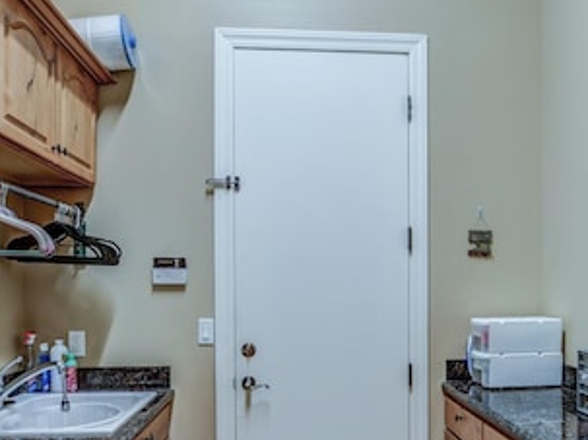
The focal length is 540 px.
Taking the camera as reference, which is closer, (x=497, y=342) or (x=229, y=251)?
(x=497, y=342)

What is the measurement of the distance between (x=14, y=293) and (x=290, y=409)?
1.28 metres

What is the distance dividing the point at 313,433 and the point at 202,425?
1.64 ft

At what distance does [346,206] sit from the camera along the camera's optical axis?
255cm

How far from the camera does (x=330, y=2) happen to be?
272 centimetres

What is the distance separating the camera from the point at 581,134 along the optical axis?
2194mm

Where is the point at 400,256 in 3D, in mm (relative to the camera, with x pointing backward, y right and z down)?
(-2510, 511, 176)

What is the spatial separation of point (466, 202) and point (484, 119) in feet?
1.39

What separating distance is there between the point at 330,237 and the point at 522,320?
949mm

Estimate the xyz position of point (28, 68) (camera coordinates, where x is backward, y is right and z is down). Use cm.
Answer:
(-208, -83, -47)

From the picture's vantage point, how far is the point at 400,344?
2460 mm

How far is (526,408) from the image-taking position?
1757 millimetres

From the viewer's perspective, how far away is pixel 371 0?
271cm

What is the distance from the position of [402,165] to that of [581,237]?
0.88 meters

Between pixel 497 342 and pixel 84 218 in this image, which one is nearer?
pixel 497 342

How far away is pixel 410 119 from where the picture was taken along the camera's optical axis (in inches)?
102

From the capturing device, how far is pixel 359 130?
8.54 ft

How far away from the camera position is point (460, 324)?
247 centimetres

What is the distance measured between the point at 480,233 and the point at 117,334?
174 centimetres

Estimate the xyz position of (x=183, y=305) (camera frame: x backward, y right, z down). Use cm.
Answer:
(-259, -48, 40)
